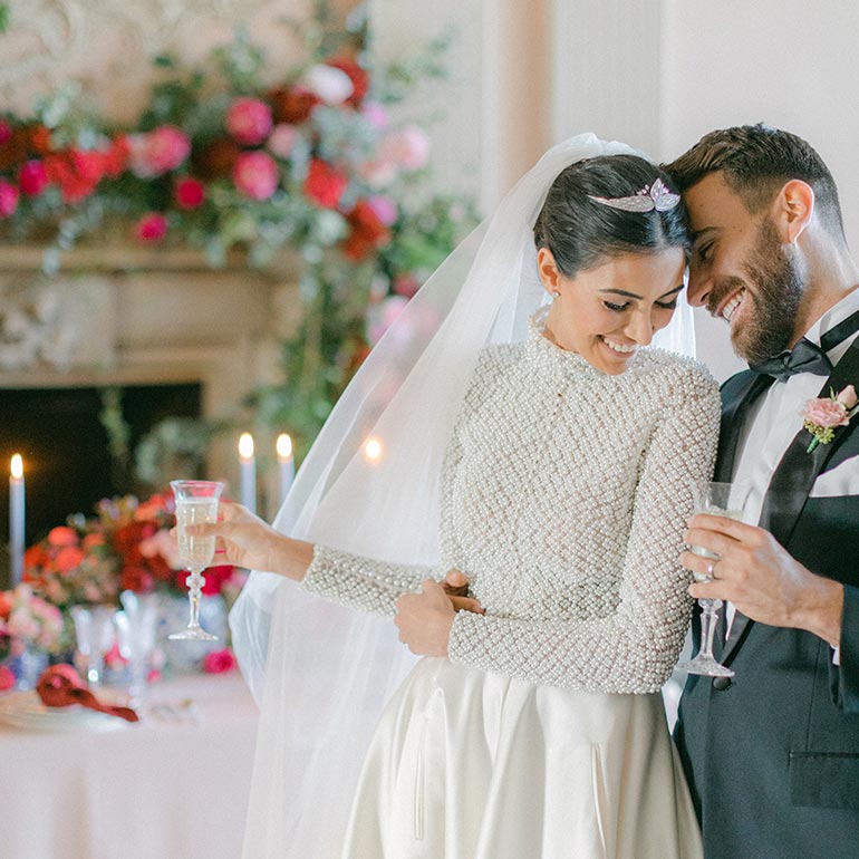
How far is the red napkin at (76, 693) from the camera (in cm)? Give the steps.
Endpoints: (36, 691), (136, 711)
Physical span ≈ 23.5 cm
Span in the image = √((136 − 36)² + (711 − 691)²) = 102 px
Focal length ≈ 1250 px
Depth = focal length × physical span / span in the image = 1250 × 23.5 / 102 = 288.0 cm
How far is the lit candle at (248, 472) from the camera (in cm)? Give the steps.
Endpoints: (246, 432), (248, 510)
Physical span ≈ 21.0 cm
Span in the image = √((248 − 246)² + (510 − 432)²) = 78 px
Depth = focal length × physical span / span in the image = 1250 × 21.0 / 78 = 336.5 cm
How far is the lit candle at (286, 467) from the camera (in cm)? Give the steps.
Endpoints: (283, 433), (286, 496)
Physical span ≈ 15.5 cm
Span in the image = √((286 − 283)² + (496 − 433)²) = 63 px
Depth = focal length × physical span / span in the image = 1250 × 15.5 / 63 = 307.5 cm
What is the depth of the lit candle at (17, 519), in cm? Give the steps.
Endpoints: (17, 453), (16, 586)
Physical span ≈ 36.2 cm
Span in the image = √((17 − 16)² + (586 − 453)²) = 133 px
Depth = focal length × physical span / span in the image = 1250 × 36.2 / 133 = 340.2 cm
